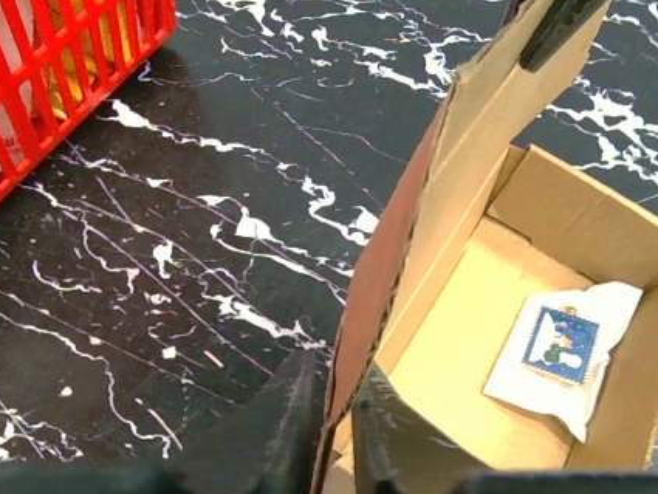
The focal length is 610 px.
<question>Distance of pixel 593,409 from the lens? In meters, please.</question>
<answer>0.267</answer>
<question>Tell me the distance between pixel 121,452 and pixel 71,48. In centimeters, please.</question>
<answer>19.8</answer>
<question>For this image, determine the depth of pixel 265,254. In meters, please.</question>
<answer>0.318</answer>
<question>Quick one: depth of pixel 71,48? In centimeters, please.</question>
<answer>30.8</answer>
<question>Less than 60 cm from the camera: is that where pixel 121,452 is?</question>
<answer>Yes.</answer>
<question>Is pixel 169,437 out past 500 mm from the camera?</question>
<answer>No.</answer>
